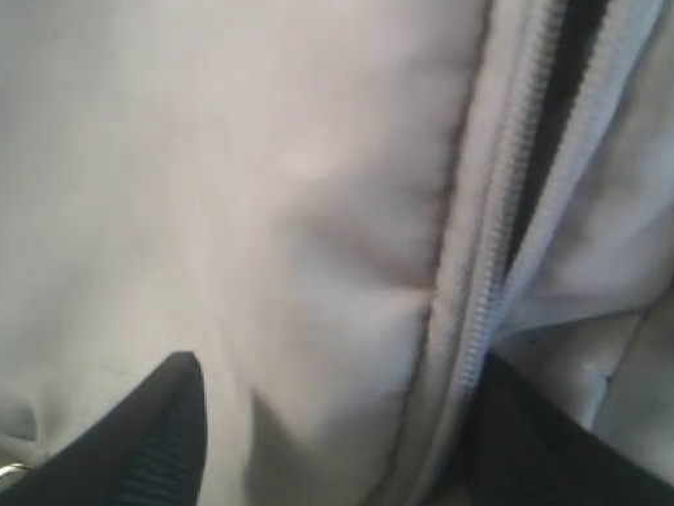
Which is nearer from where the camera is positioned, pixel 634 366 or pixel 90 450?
pixel 90 450

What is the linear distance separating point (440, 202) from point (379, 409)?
0.123 ft

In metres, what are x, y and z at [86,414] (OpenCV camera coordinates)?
(-0.067, 0.043, 0.173)

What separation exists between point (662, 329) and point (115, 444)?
93mm

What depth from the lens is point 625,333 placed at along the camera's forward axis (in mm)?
117

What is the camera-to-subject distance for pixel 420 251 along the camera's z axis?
10.7cm

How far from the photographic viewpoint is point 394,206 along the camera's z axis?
0.349ft

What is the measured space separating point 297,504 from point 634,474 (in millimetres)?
68

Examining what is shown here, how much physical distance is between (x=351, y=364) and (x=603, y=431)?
0.149ft

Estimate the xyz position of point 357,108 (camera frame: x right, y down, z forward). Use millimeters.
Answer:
(3, -24, 108)

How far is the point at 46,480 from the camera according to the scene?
76 mm

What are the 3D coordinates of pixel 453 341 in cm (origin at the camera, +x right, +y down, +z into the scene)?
(1.9, 1.4, 10.4)

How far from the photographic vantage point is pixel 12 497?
72mm

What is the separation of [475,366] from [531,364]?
1.8 centimetres

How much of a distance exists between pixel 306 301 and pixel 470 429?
35 millimetres

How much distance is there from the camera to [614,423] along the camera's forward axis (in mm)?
114

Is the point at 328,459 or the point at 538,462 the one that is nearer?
the point at 538,462

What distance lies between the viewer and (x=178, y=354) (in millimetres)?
114

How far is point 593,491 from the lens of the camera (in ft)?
0.246

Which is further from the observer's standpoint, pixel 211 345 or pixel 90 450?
pixel 211 345

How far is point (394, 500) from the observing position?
0.120 m
